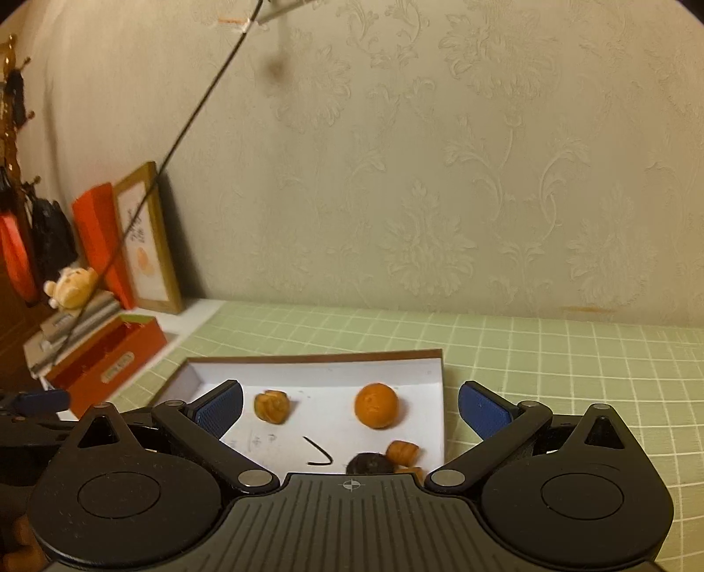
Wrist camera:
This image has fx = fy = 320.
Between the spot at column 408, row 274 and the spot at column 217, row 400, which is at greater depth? Of the spot at column 408, row 274 and the spot at column 217, row 400, the camera is farther from the spot at column 408, row 274.
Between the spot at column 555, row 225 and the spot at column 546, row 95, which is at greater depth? Of the spot at column 555, row 225 and the spot at column 546, row 95, the camera is farther from the spot at column 555, row 225.
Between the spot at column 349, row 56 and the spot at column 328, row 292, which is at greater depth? Of the spot at column 349, row 56 and the spot at column 328, row 292, the camera is farther from the spot at column 328, row 292.
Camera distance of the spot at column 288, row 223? Measured from the camera, the spot at column 288, row 223 is 52.0 centimeters away.
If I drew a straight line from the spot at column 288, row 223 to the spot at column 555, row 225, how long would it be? Between the spot at column 288, row 223 and the spot at column 555, row 225, the distance is 39.6 centimeters.
